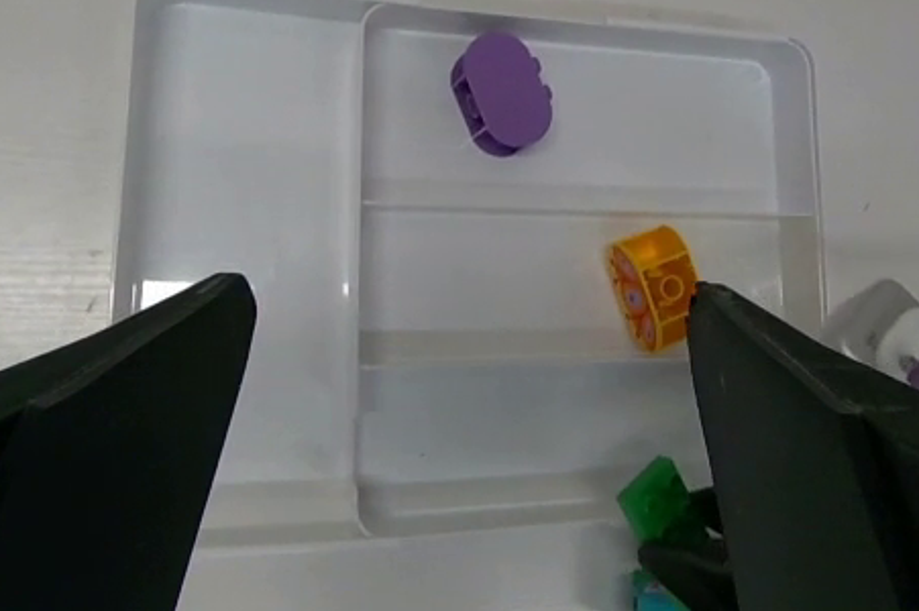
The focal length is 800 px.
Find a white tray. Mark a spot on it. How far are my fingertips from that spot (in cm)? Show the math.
Where the fingertips would meet: at (462, 296), depth ≈ 14.9 cm
White tray: at (447, 377), depth ≈ 42.8 cm
Forward = object depth − fingertip depth = 42.8 − 14.9 = 27.9 cm
Right of the fingertips ≈ -2.0 cm
Down from the fingertips ≈ 7.5 cm
Distance = √(forward² + right² + down²) = √(27.9² + (-2.0)² + 7.5²) = 29.0 cm
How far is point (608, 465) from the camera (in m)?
0.446
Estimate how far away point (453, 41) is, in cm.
45.1
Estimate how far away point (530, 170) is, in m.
0.455
